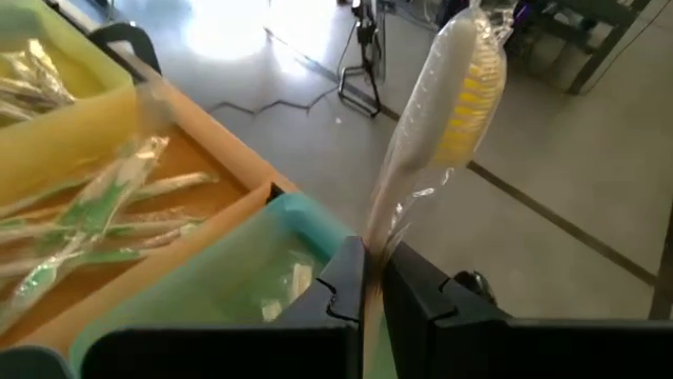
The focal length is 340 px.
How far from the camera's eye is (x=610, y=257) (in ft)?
4.93

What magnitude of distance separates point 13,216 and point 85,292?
0.357 feet

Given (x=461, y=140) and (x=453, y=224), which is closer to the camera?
(x=461, y=140)

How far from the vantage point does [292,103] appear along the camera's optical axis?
1815 mm

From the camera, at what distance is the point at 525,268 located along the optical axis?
1.39m

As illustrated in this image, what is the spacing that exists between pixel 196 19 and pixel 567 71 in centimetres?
275.9

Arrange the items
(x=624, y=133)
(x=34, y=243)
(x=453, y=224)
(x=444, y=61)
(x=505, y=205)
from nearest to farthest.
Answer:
(x=444, y=61), (x=34, y=243), (x=453, y=224), (x=505, y=205), (x=624, y=133)

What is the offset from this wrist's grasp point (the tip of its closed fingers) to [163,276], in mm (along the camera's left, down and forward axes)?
(132, 40, 118)

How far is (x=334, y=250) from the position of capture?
0.29 metres

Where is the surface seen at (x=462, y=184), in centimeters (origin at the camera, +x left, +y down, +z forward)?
(-57.2, -2.2, 163.8)

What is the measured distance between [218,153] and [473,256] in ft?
4.14

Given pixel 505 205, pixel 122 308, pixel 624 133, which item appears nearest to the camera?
pixel 122 308

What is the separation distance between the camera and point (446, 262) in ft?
4.41

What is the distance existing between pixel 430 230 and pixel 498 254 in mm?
299

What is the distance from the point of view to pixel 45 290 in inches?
9.35

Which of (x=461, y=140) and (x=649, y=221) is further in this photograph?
(x=649, y=221)

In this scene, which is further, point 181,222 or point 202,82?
point 202,82

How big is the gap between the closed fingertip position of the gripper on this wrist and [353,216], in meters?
1.30

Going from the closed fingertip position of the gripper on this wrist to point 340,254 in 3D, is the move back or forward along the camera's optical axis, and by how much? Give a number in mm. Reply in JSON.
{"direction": "back", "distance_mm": 19}

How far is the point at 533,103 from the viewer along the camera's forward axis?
2.25m

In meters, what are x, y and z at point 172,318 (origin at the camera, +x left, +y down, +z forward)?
(0.125, 0.094, 0.246)

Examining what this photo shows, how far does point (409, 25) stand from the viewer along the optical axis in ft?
8.83

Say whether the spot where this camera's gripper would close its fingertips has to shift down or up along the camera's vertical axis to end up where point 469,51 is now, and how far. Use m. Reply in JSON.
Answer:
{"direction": "up", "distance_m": 0.049}

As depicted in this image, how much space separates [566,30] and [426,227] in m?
2.13

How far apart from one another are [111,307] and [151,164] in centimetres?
17.6

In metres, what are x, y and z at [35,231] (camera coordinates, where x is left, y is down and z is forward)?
(0.246, 0.033, 0.268)

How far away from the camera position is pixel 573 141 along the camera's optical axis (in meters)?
2.04
